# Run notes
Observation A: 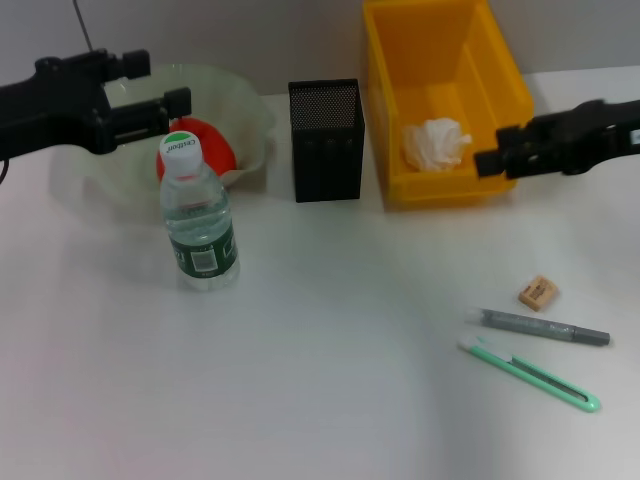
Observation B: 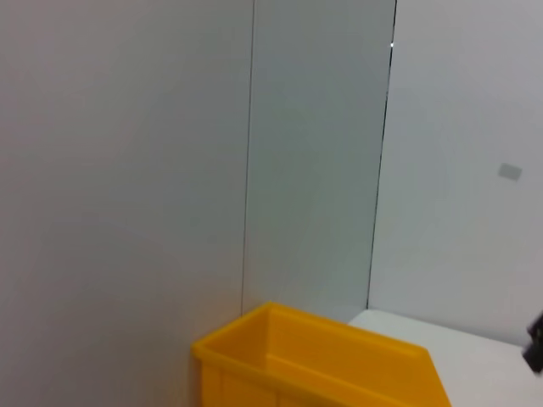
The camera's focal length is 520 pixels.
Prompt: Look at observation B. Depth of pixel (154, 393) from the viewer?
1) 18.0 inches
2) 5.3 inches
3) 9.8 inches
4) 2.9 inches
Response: 1) 18.0 inches

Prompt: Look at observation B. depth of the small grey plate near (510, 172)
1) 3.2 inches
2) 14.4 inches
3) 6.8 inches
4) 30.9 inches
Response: 4) 30.9 inches

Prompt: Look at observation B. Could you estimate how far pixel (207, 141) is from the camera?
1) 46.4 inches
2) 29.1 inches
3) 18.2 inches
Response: 3) 18.2 inches

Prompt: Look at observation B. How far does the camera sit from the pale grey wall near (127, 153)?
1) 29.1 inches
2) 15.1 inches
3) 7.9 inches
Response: 2) 15.1 inches

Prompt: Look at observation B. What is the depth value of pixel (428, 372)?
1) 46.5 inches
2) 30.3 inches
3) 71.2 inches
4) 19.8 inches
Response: 4) 19.8 inches

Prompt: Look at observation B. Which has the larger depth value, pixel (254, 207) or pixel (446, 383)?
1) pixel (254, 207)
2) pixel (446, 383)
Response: 2) pixel (446, 383)

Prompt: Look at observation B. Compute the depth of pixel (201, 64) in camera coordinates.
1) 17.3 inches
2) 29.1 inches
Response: 1) 17.3 inches

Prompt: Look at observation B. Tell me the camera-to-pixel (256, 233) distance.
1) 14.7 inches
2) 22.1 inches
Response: 2) 22.1 inches

